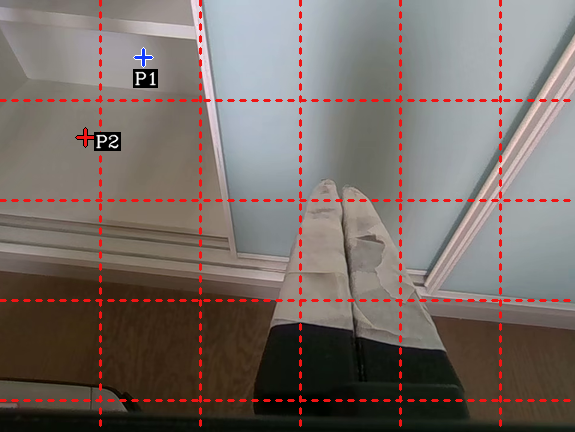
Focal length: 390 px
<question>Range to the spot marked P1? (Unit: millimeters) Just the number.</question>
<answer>1041</answer>
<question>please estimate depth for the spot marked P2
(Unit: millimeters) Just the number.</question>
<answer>983</answer>
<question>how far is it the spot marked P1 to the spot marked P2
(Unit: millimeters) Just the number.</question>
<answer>263</answer>
